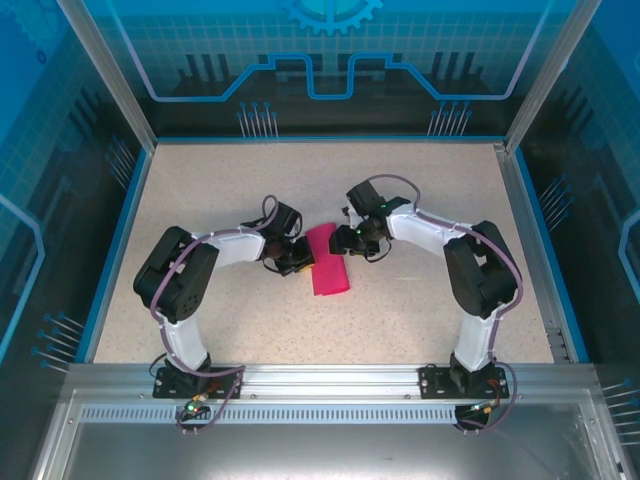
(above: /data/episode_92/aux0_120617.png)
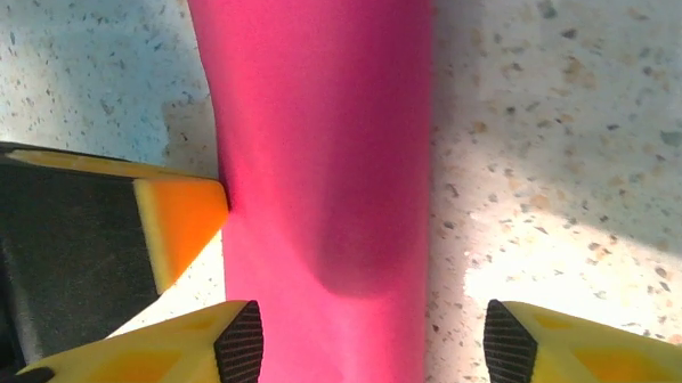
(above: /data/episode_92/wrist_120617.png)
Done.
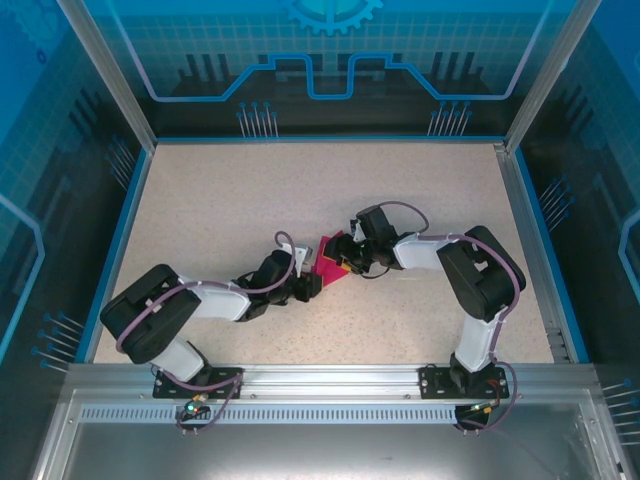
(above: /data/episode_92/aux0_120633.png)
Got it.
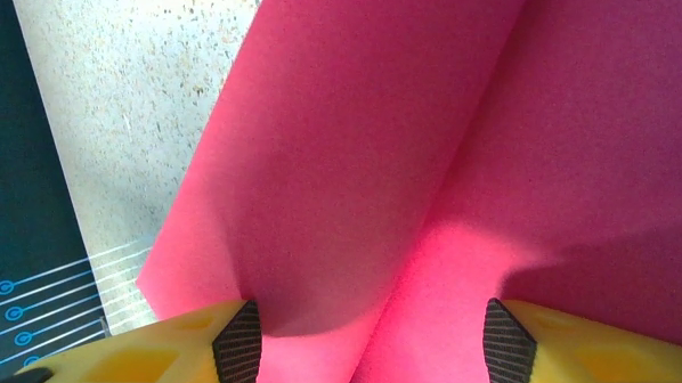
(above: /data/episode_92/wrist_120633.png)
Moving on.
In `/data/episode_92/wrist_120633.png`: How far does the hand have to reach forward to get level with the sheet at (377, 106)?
0.6 centimetres.
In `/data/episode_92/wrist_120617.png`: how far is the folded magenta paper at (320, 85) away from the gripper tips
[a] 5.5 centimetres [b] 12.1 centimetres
a
